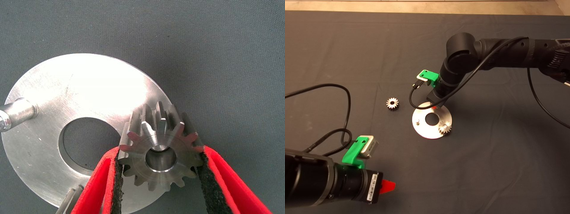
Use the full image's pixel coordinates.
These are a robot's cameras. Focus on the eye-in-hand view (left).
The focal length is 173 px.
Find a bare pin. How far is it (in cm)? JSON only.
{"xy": [20, 112], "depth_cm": 10.5}
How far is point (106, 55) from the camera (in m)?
0.11
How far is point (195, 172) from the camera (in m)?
0.09
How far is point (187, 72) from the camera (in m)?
0.12
